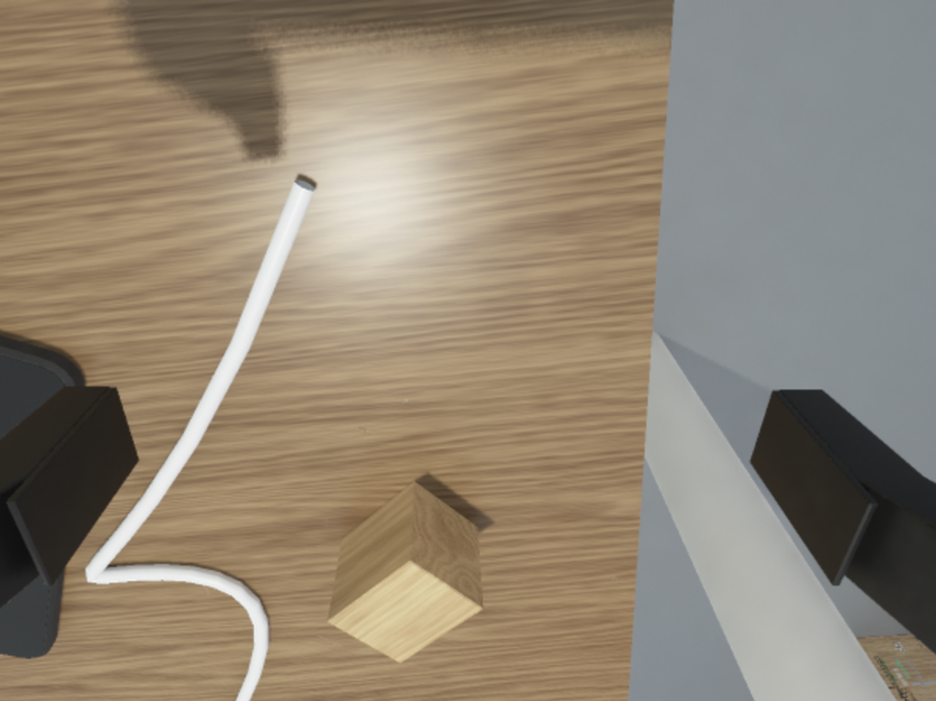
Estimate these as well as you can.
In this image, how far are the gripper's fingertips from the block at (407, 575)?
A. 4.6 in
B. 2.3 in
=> A. 4.6 in
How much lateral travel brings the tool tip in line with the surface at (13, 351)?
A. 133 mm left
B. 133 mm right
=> A. 133 mm left
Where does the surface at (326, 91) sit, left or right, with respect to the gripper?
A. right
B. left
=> B. left
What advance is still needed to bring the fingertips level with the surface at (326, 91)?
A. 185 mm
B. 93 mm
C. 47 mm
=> B. 93 mm
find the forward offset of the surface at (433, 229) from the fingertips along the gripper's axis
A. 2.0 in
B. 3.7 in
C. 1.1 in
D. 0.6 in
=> B. 3.7 in
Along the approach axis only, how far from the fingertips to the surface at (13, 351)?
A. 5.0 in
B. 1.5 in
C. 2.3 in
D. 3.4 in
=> D. 3.4 in
